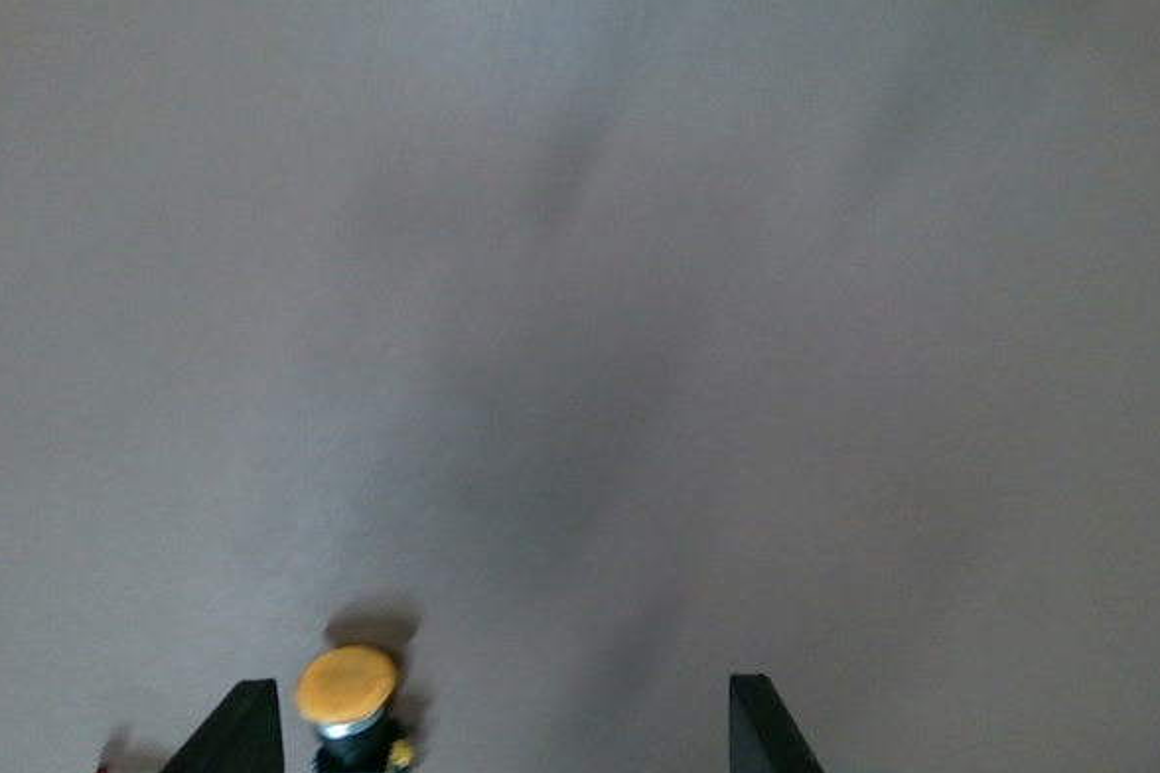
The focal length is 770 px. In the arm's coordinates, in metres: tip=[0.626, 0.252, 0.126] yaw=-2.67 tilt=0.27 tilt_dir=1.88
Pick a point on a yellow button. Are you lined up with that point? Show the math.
Yellow button: pixel (346, 685)
Where the gripper would land: (537, 443)
Error right in the picture: about -0.075 m
Error up in the picture: about -0.092 m
Picture right, in the arm's axes = (cos(yaw), sin(yaw)) = (cos(-2.67), sin(-2.67)) = (-0.891, -0.454)
Picture up, in the arm's axes = (-sin(yaw), cos(yaw)) = (0.454, -0.891)
Move = error right * picture right + error up * picture up = -0.075 * (-0.891, -0.454) + (-0.092) * (0.454, -0.891) = (0.025, 0.116) m
New position = tip + move = (0.626, 0.252) + (0.025, 0.116) = (0.651, 0.368) m
Length of the move = sqrt(0.025^2 + 0.116^2) = 0.119 m
Lined up (within 0.02 m)? 0.119 >= 0.02, so no
